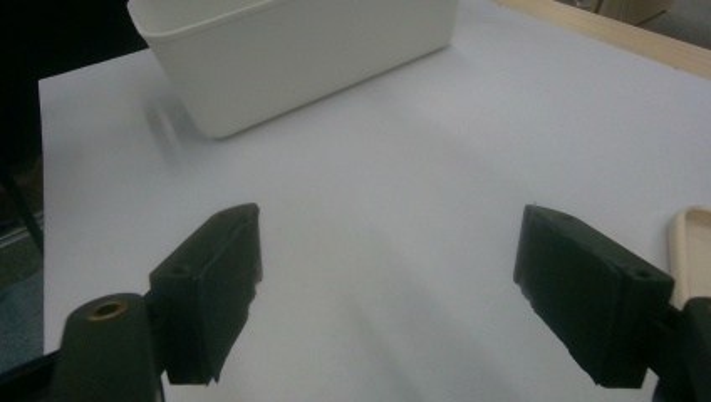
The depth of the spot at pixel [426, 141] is 10.9 inches.
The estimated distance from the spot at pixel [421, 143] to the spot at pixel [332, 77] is 3.9 inches.
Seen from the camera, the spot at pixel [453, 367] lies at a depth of 6.8 inches.
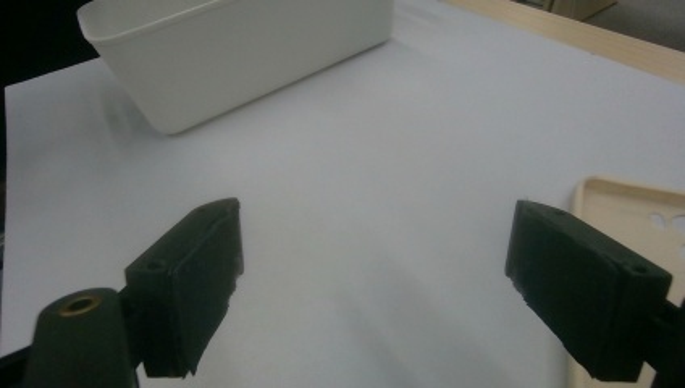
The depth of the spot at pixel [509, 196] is 8.9 inches.
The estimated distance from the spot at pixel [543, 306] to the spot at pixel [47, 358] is 3.8 inches.
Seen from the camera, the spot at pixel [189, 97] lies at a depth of 11.6 inches.
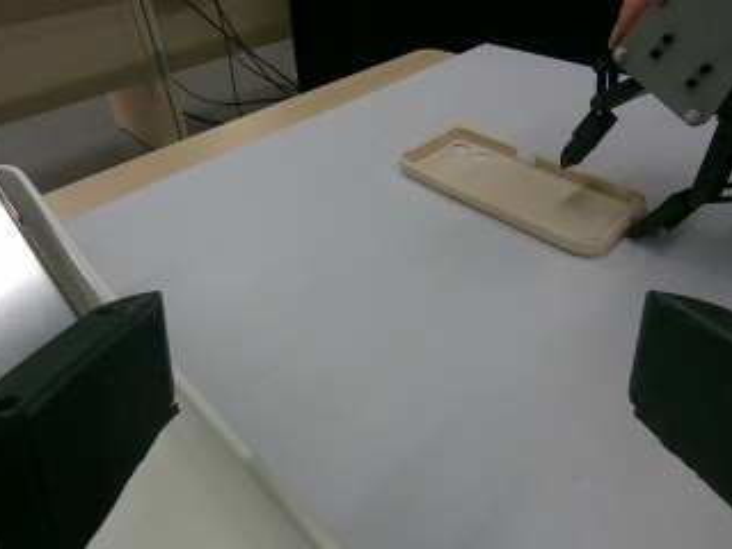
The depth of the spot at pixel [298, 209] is 14.4 inches.
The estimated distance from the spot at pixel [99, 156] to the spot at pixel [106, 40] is 22.5 inches.
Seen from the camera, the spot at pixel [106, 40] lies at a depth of 55.5 inches.
